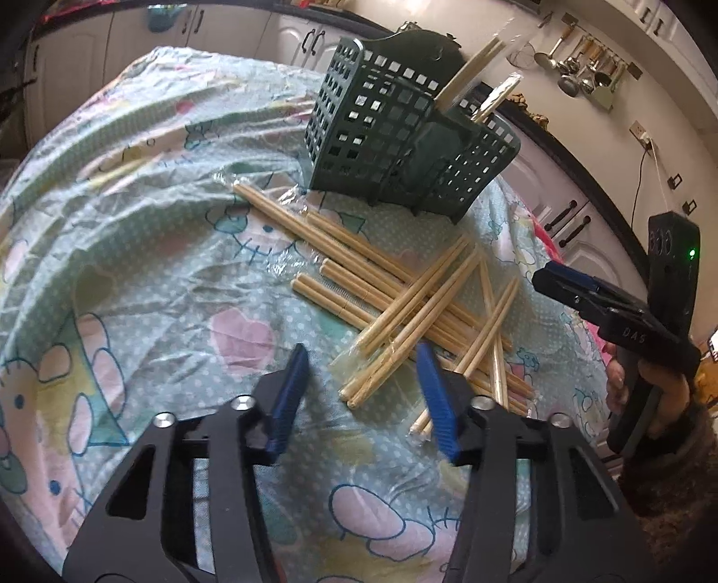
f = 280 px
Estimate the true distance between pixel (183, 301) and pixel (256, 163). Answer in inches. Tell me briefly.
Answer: About 5.2 inches.
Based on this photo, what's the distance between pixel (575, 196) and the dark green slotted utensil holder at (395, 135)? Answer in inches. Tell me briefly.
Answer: 26.5 inches or so.
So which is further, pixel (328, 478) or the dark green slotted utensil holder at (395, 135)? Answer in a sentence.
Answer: The dark green slotted utensil holder at (395, 135) is further.
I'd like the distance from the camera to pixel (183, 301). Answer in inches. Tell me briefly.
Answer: Close to 4.5 inches.
